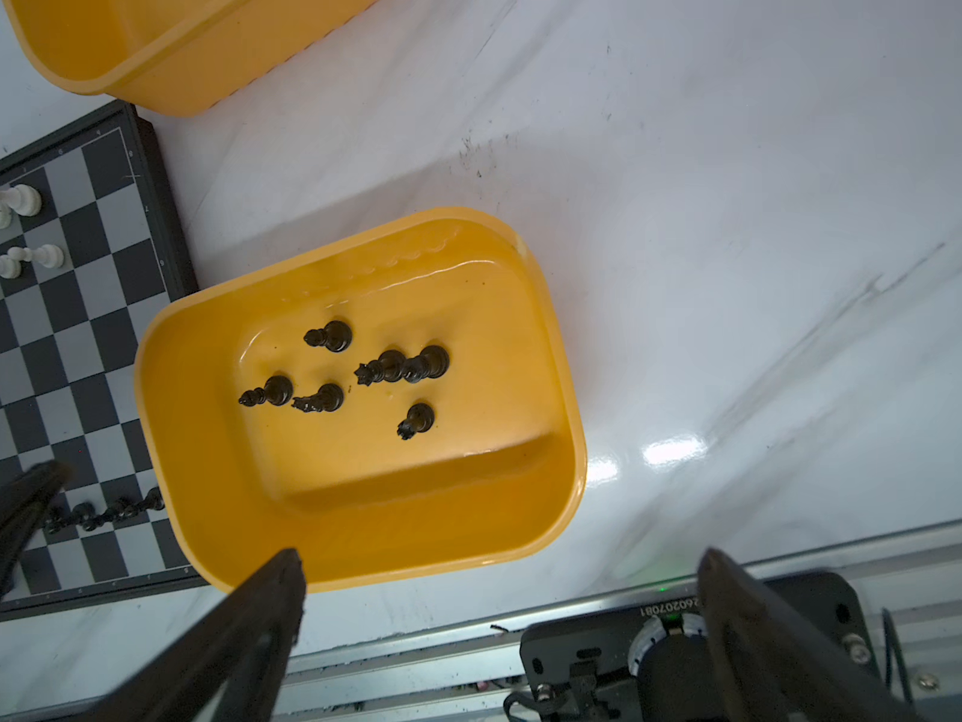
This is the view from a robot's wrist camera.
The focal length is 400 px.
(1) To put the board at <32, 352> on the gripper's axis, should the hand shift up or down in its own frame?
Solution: down
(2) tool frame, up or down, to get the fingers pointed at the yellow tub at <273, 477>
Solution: down
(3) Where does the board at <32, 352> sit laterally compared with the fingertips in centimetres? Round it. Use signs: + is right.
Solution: -35
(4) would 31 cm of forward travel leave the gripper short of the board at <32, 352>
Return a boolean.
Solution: False
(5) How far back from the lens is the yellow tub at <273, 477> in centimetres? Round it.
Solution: 29
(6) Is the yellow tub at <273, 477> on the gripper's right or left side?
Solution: left
